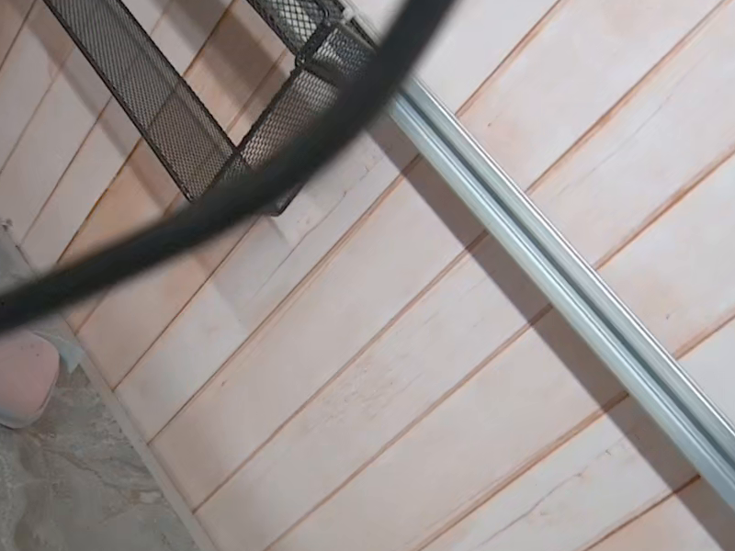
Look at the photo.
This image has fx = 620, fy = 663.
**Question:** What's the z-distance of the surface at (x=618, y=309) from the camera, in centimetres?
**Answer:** 40.0 cm

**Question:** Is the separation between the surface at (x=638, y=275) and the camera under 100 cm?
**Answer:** yes

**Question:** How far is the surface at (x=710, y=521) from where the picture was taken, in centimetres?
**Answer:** 42.8 cm

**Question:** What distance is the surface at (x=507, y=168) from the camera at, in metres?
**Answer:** 0.467 m

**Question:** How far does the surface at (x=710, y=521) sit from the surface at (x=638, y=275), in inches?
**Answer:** 6.3 in

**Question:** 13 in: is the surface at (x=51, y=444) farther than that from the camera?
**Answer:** yes

